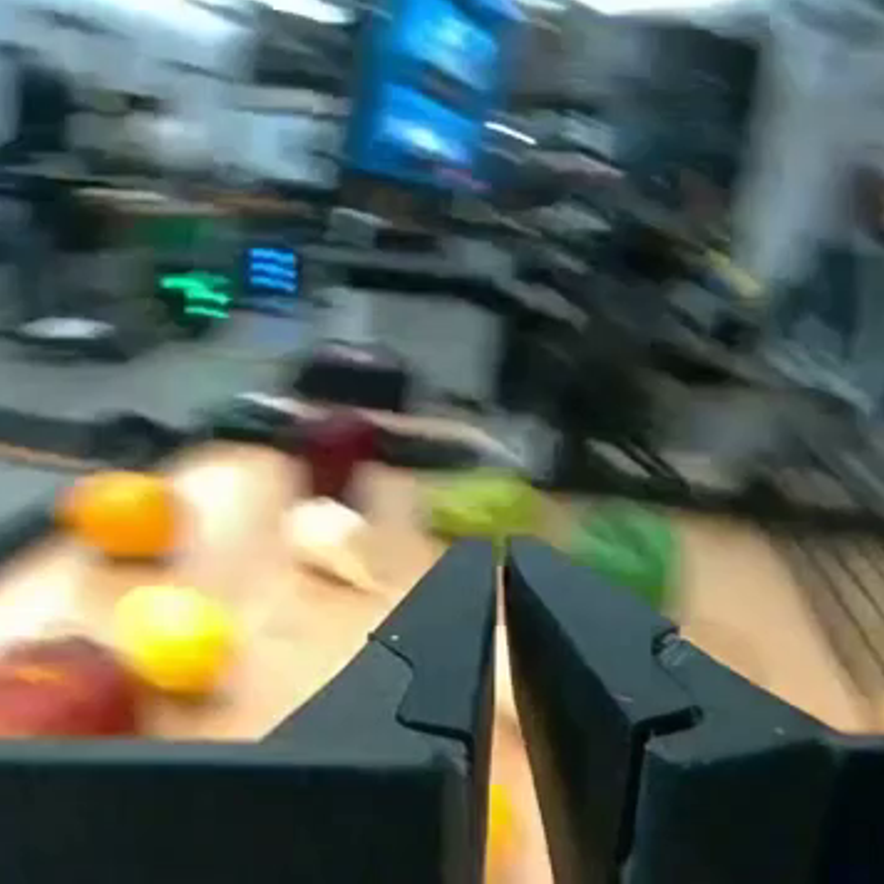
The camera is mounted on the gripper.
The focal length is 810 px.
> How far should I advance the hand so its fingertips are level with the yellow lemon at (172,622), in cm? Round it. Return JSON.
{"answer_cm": 26}
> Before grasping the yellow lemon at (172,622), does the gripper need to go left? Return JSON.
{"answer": true}
